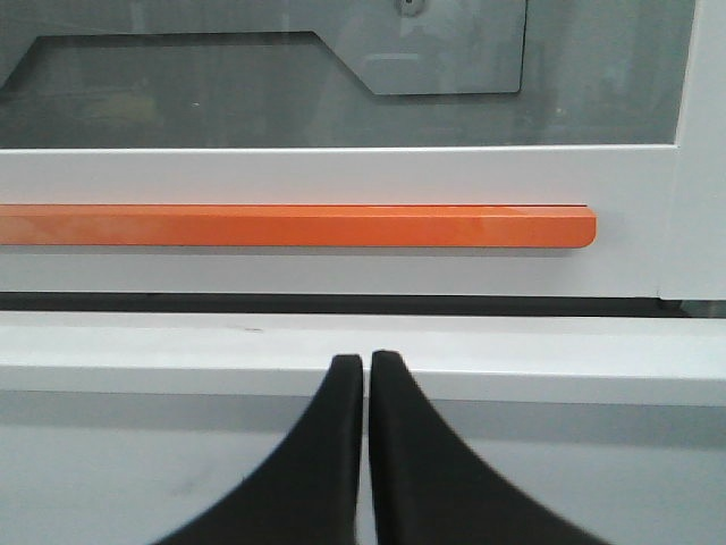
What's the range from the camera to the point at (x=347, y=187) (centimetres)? 38.5 centimetres.
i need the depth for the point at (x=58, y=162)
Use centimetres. 38.9 centimetres.
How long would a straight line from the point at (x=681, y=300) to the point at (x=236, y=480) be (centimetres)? 32.7 centimetres.
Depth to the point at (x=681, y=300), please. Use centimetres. 38.4 centimetres.
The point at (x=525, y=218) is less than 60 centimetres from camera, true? Yes.
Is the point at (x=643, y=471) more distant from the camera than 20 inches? No.
